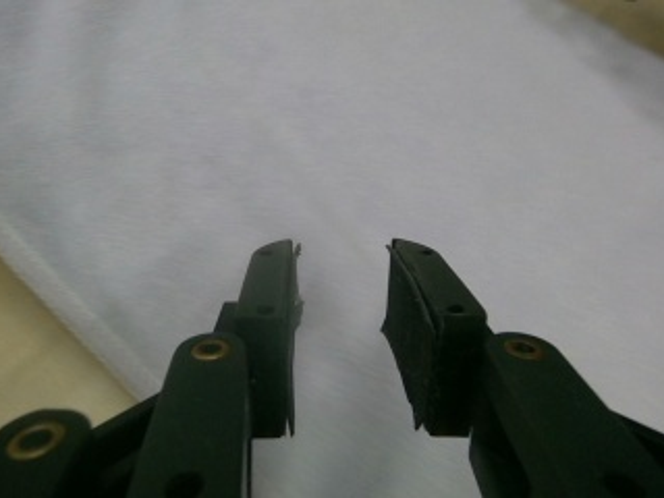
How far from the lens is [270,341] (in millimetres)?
75

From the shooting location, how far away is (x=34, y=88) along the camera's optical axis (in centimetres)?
15.9

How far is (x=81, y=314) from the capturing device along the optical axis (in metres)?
0.128

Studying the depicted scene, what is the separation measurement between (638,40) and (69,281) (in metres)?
0.397

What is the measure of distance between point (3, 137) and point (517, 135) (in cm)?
22.9

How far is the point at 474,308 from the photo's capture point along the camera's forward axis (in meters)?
0.079

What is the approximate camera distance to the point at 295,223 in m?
0.171

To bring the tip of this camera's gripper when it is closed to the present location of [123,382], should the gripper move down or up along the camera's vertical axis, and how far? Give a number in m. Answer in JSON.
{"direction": "down", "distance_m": 0.030}

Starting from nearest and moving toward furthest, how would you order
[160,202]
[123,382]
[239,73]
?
[123,382] → [160,202] → [239,73]

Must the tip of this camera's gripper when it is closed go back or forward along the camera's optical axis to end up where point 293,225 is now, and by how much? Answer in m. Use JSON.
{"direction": "forward", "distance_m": 0.056}

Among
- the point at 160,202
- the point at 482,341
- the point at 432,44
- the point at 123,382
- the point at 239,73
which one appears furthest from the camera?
the point at 432,44

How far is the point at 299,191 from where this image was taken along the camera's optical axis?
177mm

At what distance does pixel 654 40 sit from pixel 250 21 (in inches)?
12.02

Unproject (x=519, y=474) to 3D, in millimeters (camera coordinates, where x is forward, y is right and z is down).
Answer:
(65, 26, 32)

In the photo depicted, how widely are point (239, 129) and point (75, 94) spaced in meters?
0.063

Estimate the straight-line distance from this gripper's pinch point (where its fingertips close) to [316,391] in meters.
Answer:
0.050

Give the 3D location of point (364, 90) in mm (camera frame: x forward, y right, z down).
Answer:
(219, 15, -77)

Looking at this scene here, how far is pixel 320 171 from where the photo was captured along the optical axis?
0.185m

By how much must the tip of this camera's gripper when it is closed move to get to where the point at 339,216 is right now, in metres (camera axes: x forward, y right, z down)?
(0.063, 0.001, -0.020)

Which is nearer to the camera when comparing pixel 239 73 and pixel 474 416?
pixel 474 416

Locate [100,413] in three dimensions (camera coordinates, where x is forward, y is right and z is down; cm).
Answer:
(12.1, -6.5, 4.6)

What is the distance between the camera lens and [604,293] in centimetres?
20.5

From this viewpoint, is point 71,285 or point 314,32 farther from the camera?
point 314,32

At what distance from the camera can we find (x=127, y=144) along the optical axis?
6.41 inches

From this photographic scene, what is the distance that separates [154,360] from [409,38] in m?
0.216

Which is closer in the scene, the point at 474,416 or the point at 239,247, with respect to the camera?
the point at 474,416
